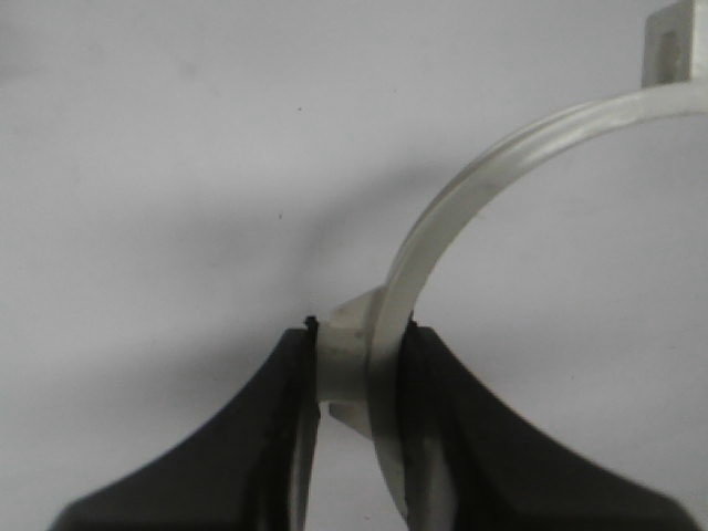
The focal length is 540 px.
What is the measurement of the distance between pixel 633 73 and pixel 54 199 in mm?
270

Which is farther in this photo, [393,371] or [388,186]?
[388,186]

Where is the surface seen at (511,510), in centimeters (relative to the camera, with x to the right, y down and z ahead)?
(1.6, 2.8, 5.7)

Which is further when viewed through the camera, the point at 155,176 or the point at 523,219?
the point at 523,219

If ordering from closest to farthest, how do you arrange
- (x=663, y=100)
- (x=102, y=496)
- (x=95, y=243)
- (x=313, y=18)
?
(x=102, y=496), (x=663, y=100), (x=95, y=243), (x=313, y=18)

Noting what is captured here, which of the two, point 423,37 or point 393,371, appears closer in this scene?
point 393,371

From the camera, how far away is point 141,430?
8.50 inches

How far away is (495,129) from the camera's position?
254 millimetres

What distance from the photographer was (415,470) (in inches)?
4.22

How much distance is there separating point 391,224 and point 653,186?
13.8 cm

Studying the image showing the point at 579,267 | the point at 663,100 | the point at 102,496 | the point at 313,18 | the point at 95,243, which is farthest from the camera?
the point at 579,267

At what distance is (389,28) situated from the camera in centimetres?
24.4

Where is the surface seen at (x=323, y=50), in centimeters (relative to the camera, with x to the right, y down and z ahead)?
(-1.4, -8.3, 23.7)

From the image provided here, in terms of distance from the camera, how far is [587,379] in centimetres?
26.1

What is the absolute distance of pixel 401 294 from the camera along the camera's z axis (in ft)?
0.390

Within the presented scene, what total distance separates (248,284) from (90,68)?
10.6 centimetres

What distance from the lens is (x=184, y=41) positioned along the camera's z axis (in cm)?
22.4

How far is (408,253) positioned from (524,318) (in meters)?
0.156

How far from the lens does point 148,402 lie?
21.7cm

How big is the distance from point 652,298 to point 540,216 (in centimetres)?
7.3

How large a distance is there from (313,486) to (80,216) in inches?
5.72

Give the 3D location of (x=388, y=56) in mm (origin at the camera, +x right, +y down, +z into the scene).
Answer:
(15, -82, 244)

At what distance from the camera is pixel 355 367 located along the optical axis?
0.125 m
